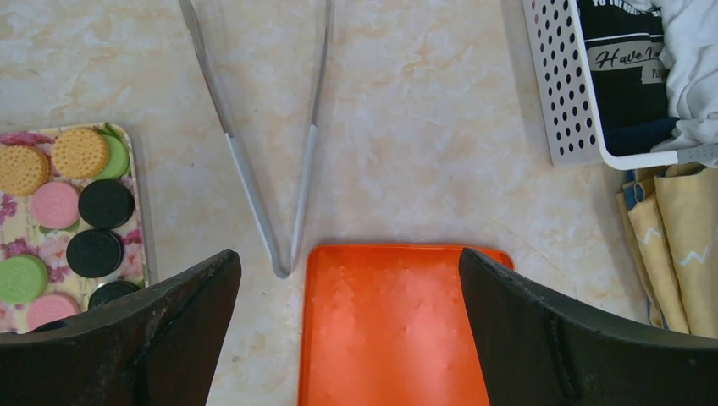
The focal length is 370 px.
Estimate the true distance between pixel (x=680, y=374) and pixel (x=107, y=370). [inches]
3.7 inches

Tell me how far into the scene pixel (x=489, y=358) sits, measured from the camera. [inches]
4.6 inches

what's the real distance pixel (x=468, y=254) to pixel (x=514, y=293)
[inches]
1.6 inches

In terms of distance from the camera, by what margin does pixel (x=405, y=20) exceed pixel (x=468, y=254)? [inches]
9.4 inches

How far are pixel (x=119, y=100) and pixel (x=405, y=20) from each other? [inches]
11.8 inches

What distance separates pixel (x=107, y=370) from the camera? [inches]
2.7 inches

